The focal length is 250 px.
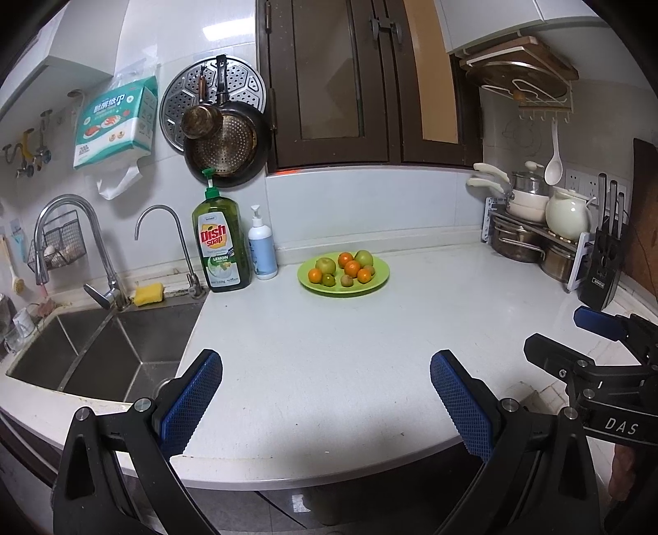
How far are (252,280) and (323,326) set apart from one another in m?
0.28

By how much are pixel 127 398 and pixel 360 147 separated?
3.298ft

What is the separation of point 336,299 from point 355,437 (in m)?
0.31

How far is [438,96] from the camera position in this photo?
626 mm

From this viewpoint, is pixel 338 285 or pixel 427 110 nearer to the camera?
pixel 338 285

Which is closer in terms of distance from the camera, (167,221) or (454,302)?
(454,302)

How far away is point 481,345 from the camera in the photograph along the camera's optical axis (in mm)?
359

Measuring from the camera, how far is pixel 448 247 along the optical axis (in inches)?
30.20

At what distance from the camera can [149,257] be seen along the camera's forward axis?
0.63 metres

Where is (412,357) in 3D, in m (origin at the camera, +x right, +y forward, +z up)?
(0.133, 0.360, -0.120)

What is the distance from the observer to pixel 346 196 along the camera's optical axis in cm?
66.8

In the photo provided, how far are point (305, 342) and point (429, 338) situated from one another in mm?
210

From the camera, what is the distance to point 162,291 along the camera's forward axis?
0.61 m

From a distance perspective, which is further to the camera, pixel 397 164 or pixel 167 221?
pixel 397 164

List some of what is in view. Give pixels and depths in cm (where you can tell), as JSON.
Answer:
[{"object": "dish soap bottle", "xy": [222, 243], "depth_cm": 53.2}, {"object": "fruits", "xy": [349, 268], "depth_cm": 58.2}, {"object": "sink", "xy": [103, 353]}, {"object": "green plate", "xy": [380, 277], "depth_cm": 57.3}]

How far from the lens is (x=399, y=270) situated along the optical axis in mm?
632

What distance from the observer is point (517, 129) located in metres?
0.59

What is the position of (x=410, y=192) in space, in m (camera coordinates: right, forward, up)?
(0.250, 0.690, 0.259)
